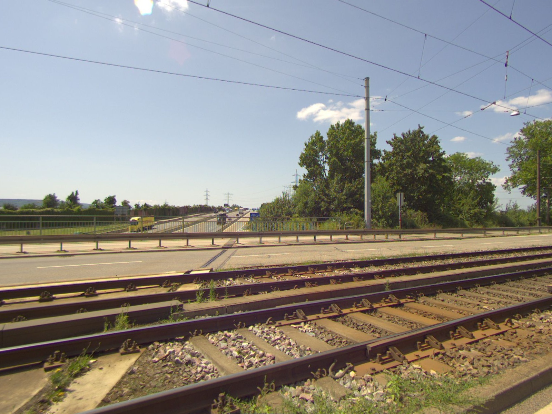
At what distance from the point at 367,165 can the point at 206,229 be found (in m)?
15.3

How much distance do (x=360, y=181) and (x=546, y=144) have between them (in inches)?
1662

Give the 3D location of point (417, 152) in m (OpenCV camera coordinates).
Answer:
(14.60, -5.41, 35.99)

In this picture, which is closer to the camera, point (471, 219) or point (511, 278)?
point (511, 278)

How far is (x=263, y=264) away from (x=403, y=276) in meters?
4.56

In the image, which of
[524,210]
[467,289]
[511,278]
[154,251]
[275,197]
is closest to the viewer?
[467,289]

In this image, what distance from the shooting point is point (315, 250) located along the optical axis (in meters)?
15.6

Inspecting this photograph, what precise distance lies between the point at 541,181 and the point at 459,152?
69.8 ft

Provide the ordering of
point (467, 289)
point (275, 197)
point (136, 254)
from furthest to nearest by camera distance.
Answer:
1. point (275, 197)
2. point (136, 254)
3. point (467, 289)

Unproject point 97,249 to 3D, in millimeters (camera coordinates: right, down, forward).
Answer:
(-7625, 1738, 14135)

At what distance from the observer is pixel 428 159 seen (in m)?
38.6

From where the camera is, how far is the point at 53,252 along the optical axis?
13062 millimetres

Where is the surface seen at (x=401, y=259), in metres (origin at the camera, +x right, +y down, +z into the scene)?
(3.97, 1.60, 11.00)

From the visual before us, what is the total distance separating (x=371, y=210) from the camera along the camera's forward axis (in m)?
31.6

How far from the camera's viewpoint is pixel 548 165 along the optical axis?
5501cm

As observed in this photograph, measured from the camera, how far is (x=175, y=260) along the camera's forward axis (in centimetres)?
1138

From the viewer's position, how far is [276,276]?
813 centimetres

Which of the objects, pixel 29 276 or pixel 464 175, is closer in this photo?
pixel 29 276

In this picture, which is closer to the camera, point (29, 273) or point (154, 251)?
point (29, 273)

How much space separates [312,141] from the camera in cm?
3465

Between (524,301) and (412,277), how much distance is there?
6.37ft

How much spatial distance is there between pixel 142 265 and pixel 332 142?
25631 millimetres

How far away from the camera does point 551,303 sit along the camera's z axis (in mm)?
5893
